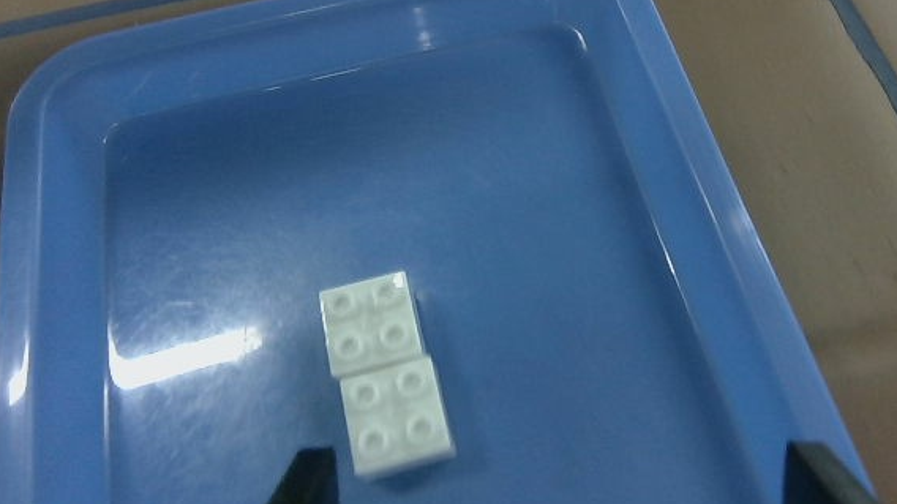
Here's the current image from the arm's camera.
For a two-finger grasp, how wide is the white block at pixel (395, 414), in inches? roughly 1.3 inches
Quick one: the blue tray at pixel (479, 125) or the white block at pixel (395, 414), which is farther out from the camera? the blue tray
